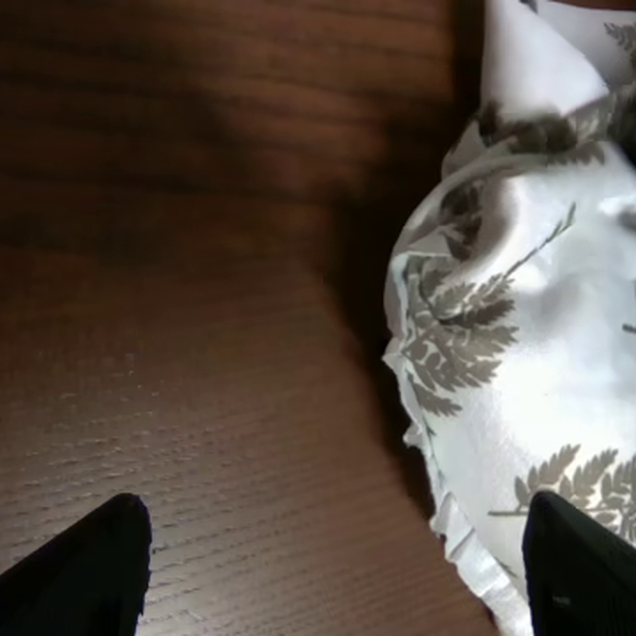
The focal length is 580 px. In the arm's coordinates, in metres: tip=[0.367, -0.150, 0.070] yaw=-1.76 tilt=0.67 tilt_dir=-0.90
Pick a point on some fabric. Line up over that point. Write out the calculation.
Fabric: at (594, 389)
Spot straight below the gripper: (195, 443)
Error right in the picture ≈ 0.104 m
Error up in the picture ≈ 0.016 m
Picture right, in the arm's axes = (cos(yaw), sin(yaw)) = (cos(-1.76), sin(-1.76)) = (-0.188, -0.982)
Picture up, in the arm's axes = (-sin(yaw), cos(yaw)) = (0.982, -0.188)
Move = error right × picture right + error up × picture up = 0.104 × (-0.188, -0.982) + 0.016 × (0.982, -0.188) = (-0.004, -0.105) m
New position = tip + move = (0.367, -0.150) + (-0.004, -0.105) = (0.363, -0.255) m
Length of the move = √((-0.004)² + (-0.105)²) = 0.105 m
Lined up to begin with (within 0.02 m)? 0.105 ≥ 0.02, so no
